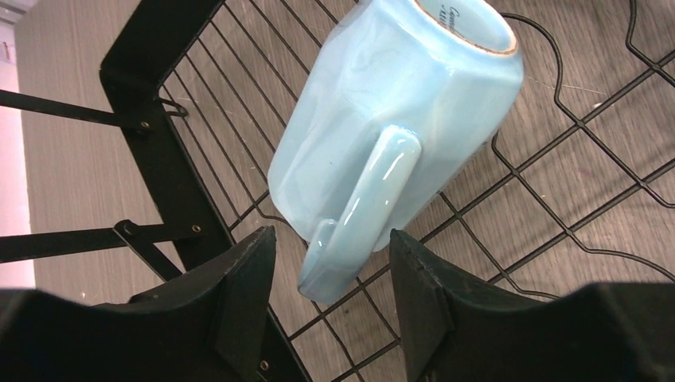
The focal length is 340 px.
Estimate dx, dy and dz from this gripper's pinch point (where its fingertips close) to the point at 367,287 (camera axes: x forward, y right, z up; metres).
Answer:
(0.081, 0.023, -0.046)

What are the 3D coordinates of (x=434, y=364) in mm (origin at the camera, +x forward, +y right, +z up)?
(79, 23, -40)

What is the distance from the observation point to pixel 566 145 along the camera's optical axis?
0.182 m

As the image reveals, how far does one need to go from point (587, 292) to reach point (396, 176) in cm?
7.8

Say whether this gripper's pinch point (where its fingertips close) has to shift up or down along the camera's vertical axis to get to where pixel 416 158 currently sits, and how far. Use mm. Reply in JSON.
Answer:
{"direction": "up", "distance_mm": 29}

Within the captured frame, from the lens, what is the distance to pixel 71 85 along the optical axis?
41.0cm

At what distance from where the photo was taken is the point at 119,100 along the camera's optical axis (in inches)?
10.13

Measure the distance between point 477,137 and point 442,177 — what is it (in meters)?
0.019

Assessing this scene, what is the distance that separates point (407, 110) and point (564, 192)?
12.5 cm

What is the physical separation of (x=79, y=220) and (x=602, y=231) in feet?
1.598

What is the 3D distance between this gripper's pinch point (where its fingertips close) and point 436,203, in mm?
90

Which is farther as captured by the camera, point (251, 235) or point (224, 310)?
point (251, 235)

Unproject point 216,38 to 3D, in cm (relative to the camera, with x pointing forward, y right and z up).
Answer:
(27.7, -9.8, 12.5)

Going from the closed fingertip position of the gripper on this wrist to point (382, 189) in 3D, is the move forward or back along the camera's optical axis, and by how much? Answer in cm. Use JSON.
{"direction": "back", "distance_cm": 3.7}

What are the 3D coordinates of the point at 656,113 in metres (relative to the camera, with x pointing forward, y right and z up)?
(0.166, 0.155, 0.039)

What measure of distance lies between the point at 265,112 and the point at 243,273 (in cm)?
17.8

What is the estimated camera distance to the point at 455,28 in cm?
11.9

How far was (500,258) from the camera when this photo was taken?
0.195 meters

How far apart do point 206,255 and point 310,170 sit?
0.399 ft

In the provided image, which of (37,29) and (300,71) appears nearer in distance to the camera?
(300,71)

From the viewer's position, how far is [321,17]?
0.769 ft

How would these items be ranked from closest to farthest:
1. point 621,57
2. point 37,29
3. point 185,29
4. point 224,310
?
point 224,310 < point 621,57 < point 185,29 < point 37,29

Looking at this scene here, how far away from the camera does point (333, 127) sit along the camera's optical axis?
0.414ft

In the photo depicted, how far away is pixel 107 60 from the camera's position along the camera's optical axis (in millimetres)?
258

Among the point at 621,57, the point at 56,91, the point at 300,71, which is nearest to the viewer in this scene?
the point at 621,57

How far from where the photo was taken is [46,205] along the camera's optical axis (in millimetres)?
430

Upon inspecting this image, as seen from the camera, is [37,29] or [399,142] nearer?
[399,142]
